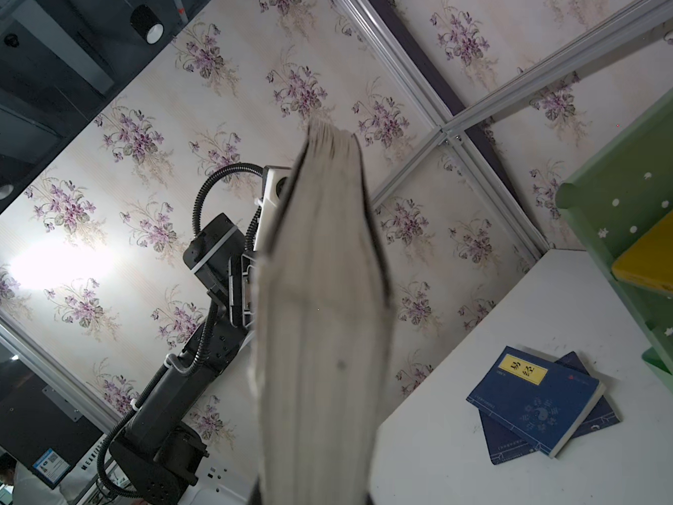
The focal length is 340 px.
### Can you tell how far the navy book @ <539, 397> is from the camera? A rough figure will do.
56cm

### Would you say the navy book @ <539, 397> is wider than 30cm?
no

